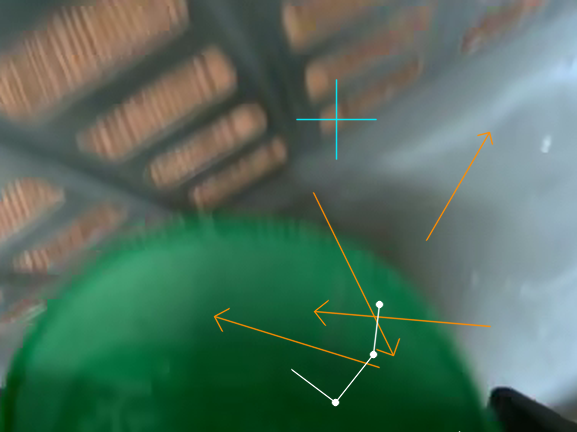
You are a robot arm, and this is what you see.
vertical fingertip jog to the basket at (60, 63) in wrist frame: 6.4 centimetres up
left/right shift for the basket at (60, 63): 2.1 centimetres left
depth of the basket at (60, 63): 6.0 centimetres
